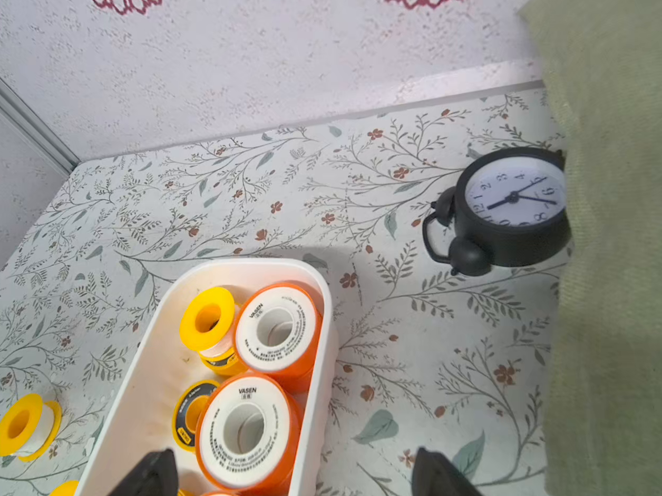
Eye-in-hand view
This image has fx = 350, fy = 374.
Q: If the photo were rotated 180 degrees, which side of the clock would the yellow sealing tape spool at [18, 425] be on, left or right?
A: Right.
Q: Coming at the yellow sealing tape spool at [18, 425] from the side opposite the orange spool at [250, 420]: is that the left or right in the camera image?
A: Left.
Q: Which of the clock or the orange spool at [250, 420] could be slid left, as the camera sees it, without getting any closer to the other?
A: The orange spool.
